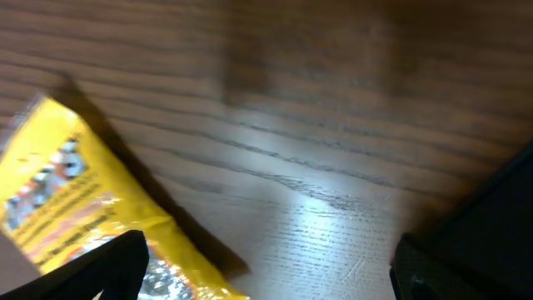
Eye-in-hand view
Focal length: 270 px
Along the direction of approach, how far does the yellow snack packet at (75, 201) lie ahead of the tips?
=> 2.1 in
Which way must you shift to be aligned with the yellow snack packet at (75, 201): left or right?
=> Left
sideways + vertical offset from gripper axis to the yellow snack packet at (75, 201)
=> Left by 4.3 in; down by 0.8 in
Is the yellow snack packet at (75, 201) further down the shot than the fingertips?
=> No
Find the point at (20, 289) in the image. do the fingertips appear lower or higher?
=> Higher
